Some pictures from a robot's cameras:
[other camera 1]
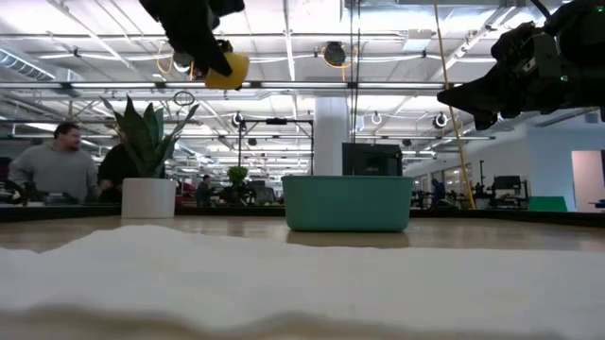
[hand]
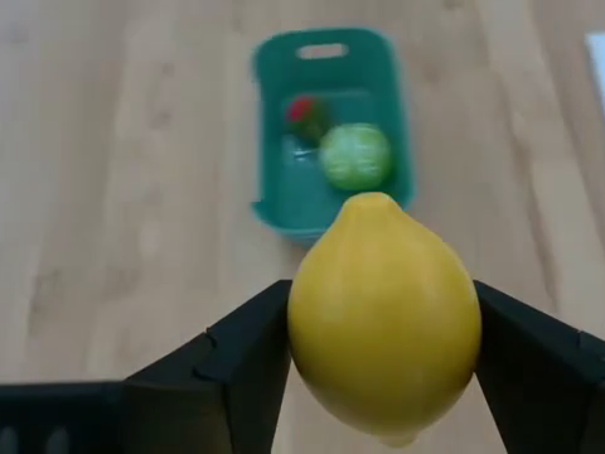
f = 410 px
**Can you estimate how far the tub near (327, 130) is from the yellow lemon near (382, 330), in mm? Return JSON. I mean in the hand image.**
{"result_mm": 255}

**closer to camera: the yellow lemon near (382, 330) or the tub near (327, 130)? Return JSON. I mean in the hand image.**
{"result": "yellow lemon"}

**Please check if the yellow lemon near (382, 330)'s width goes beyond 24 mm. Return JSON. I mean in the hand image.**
{"result": true}

